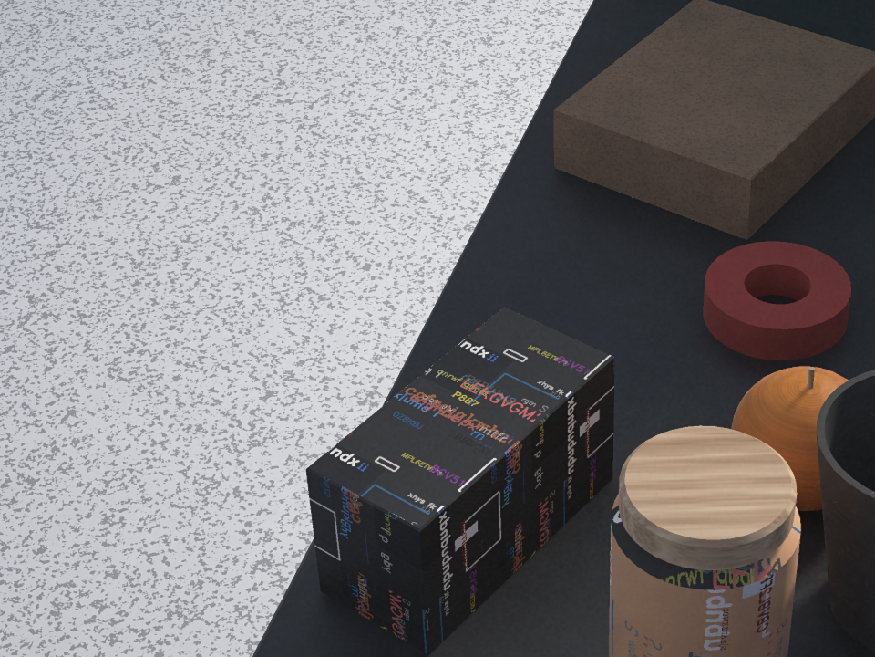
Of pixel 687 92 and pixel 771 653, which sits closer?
pixel 771 653

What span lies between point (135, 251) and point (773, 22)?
119.8cm

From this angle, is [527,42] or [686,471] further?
[527,42]

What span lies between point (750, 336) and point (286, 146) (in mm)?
1457

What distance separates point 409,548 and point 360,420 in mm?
1166

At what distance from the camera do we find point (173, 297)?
2.065 meters

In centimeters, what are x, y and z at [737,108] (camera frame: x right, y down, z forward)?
(15.9, -11.7, 99.9)

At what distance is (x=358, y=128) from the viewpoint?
231.7 cm

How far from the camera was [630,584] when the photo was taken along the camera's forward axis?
67.9 centimetres

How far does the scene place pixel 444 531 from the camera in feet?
2.403

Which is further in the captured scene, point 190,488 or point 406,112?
point 406,112

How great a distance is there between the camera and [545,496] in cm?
79.1

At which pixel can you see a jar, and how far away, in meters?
[703,547], 0.650 meters

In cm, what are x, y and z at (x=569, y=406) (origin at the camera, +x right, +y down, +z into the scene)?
(5.4, 3.2, 77.7)

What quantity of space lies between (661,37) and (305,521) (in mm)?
840

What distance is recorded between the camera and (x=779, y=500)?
0.664 m

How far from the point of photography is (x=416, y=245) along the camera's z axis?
6.955 ft

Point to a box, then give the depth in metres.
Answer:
(462, 476), 0.739 metres

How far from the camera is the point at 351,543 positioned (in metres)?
0.755
